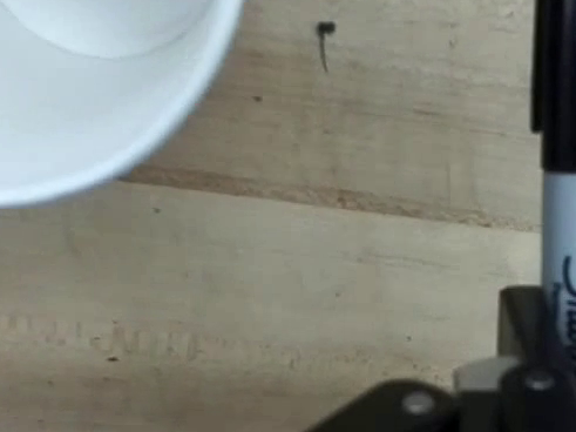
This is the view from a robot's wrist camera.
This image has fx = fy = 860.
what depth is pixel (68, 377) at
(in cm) about 27.5 cm
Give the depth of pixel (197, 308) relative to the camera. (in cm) about 26.7 cm
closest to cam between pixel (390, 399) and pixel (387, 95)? pixel (390, 399)
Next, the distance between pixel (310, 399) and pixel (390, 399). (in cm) about 16.0 cm
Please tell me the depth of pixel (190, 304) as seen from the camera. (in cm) about 26.7 cm
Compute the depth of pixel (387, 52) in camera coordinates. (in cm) about 24.4 cm
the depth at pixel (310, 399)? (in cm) about 27.4 cm
